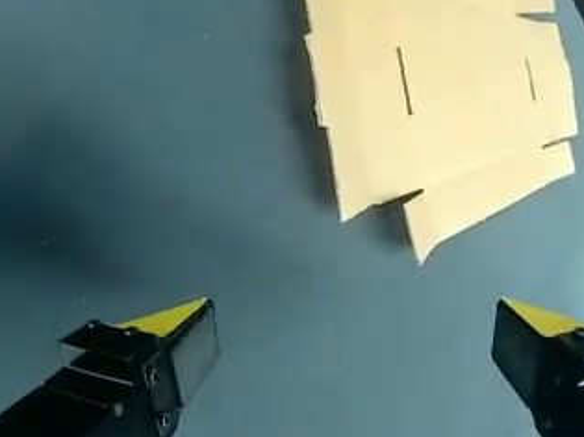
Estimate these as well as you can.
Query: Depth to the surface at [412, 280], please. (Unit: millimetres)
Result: Relative to the camera, the surface at [412, 280] sits at a depth of 240 mm.
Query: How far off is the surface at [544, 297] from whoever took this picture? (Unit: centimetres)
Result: In camera coordinates, the surface at [544, 297] has a depth of 35.2 cm.
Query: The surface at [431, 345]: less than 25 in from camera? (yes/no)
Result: yes
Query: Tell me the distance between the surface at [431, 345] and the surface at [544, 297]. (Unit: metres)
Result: The distance separating the surface at [431, 345] and the surface at [544, 297] is roughly 0.197 m.
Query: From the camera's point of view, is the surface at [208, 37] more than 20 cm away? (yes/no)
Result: no
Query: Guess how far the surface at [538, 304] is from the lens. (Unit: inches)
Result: The z-distance from the camera to the surface at [538, 304] is 13.6 in.
